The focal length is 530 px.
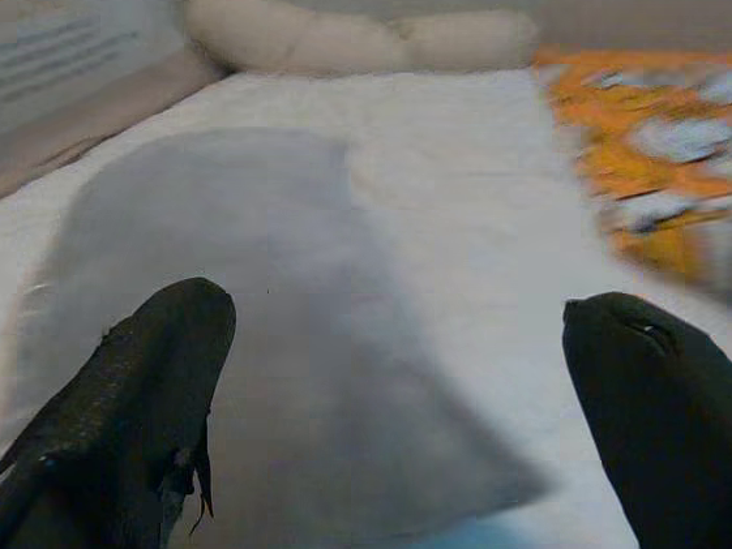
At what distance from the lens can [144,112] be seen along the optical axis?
938 mm

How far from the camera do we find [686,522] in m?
0.069

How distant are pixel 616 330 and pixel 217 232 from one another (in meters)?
0.225

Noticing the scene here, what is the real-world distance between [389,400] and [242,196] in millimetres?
153

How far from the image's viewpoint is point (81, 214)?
0.345m

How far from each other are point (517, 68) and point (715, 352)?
109.5cm

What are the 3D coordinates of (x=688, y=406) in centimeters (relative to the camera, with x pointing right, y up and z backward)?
(4.1, -1.7, -6.8)

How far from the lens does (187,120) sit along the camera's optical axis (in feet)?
3.013

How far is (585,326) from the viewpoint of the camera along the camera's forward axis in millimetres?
95

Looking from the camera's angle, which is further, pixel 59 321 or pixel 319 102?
pixel 319 102

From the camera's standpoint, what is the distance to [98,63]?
0.859 metres

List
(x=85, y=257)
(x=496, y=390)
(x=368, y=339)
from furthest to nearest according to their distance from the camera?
(x=496, y=390), (x=85, y=257), (x=368, y=339)

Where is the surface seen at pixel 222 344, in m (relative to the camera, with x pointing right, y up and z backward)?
(-0.027, -0.013, -0.100)

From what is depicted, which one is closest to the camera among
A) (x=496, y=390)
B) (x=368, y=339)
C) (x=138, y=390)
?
(x=138, y=390)

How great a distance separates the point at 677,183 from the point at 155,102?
0.847 meters

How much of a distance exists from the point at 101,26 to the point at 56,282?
0.775m

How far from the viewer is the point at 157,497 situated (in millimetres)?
71

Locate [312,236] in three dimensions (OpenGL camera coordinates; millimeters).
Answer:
(-28, 20, -282)

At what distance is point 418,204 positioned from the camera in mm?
616

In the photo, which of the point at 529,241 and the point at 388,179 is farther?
the point at 388,179

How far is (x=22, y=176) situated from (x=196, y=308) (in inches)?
30.74

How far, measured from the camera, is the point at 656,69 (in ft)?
3.151

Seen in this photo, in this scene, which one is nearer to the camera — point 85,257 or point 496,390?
point 85,257
